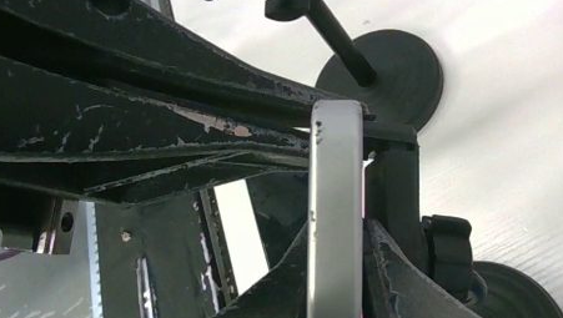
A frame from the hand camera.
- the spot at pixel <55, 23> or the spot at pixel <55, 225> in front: The spot at pixel <55, 23>.
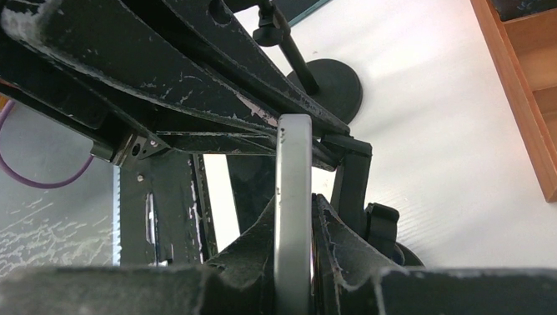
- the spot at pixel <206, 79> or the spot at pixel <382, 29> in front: The spot at pixel <206, 79>.
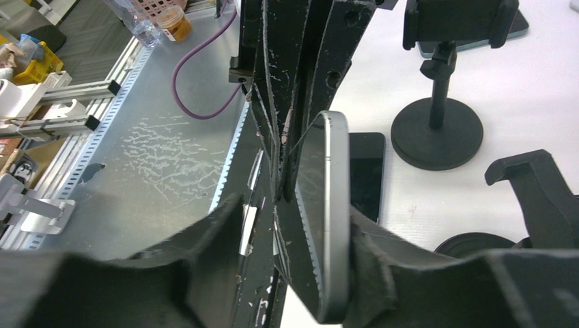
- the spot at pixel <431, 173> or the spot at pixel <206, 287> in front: The spot at pixel <206, 287>.
